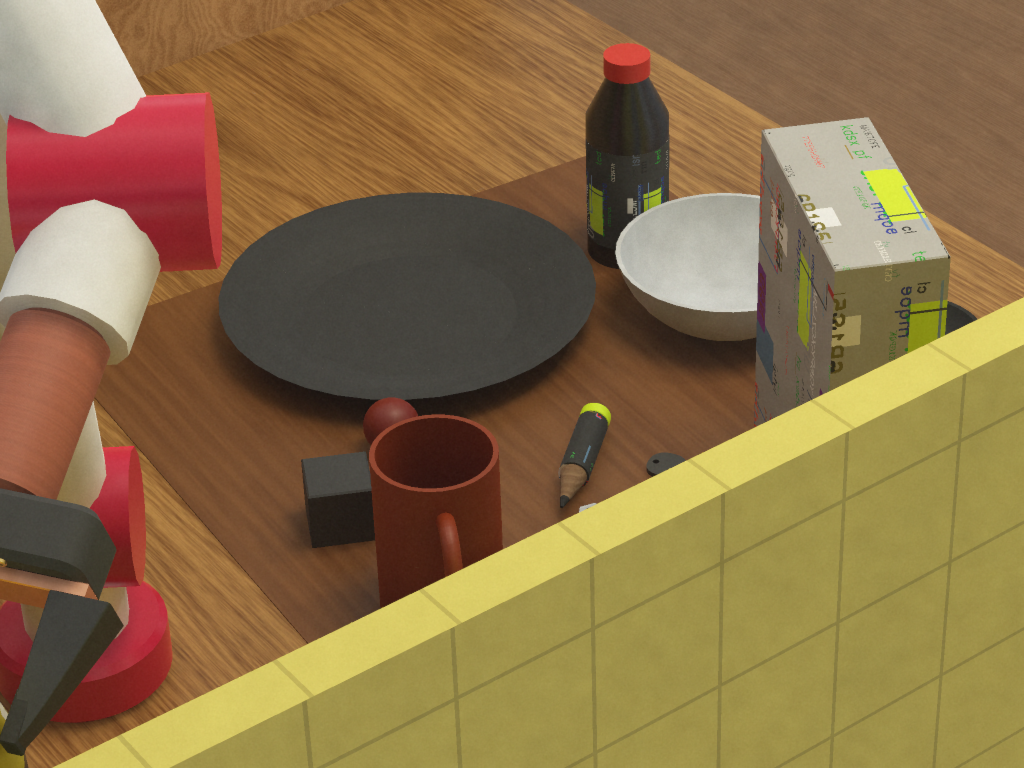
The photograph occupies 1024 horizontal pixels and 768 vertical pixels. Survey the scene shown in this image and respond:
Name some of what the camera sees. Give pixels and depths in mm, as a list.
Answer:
- bowl (696, 264): 1793 mm
- bottle (624, 149): 1757 mm

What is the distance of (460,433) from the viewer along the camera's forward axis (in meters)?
1.508

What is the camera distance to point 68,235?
109.2 cm

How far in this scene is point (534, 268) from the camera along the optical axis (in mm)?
1793

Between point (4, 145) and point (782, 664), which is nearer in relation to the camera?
point (782, 664)

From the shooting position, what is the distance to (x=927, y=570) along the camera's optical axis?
93.2 cm

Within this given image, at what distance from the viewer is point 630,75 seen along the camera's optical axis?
1.739 m

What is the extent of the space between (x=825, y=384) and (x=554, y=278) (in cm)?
36.1

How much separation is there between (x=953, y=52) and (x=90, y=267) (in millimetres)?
2988

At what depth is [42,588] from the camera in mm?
1039

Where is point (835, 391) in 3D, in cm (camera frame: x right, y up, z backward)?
(10.4, -0.2, -88.7)

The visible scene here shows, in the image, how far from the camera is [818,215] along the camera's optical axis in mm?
1445

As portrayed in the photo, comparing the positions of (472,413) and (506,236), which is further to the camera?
(506,236)

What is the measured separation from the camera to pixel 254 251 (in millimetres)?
1802

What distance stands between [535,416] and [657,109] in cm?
22.6

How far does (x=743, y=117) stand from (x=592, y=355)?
319mm

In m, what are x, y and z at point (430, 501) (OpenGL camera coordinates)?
(-0.043, -0.062, -1.454)

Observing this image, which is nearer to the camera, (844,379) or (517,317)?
(844,379)
